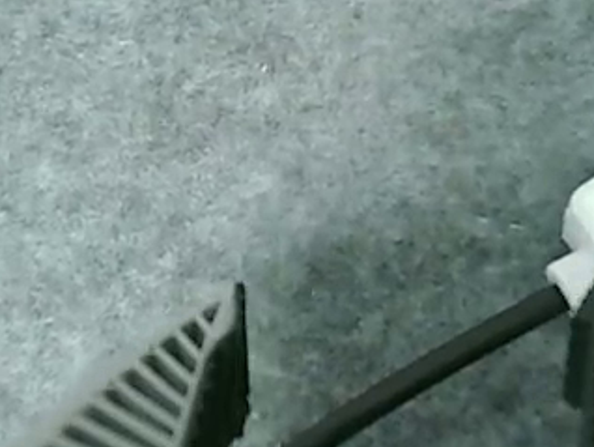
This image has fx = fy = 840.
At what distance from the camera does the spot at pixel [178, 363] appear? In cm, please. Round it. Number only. 11
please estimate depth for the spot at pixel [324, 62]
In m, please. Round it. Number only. 0.16
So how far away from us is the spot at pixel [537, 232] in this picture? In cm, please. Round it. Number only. 15
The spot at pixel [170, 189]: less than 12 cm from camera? no
